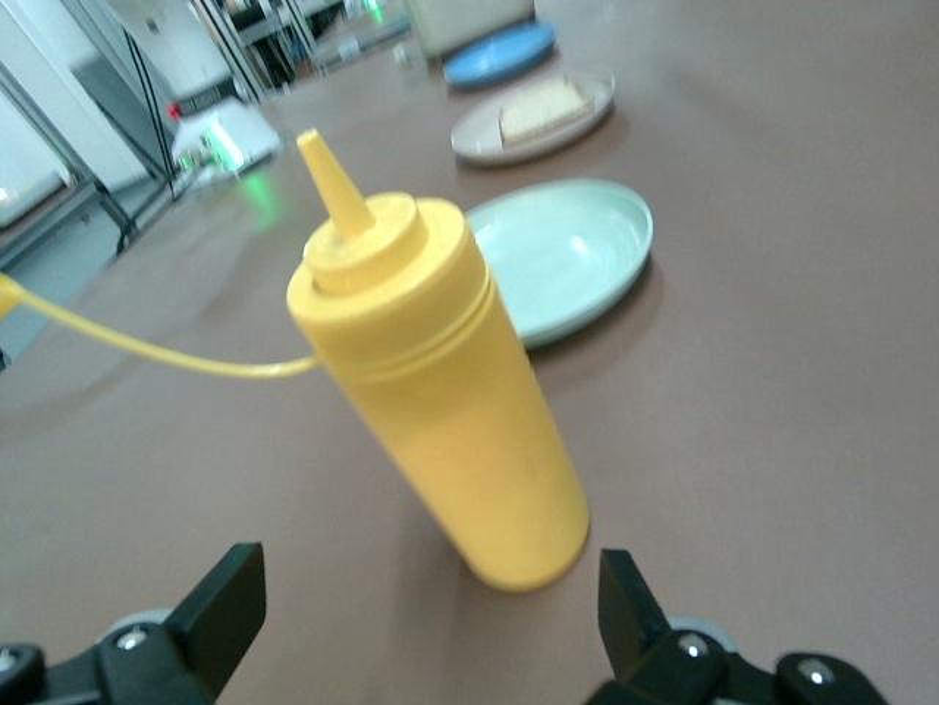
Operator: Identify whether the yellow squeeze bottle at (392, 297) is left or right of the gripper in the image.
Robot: Confirmed: left.
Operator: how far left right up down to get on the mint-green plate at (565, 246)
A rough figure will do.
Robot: Roughly 86 millimeters to the right and 112 millimeters up.
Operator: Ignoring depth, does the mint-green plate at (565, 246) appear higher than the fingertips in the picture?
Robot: Yes.
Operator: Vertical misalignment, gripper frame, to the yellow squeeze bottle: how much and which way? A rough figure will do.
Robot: 76 millimeters up relative to the gripper axis.
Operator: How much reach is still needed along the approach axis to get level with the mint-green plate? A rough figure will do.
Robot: 295 millimeters.
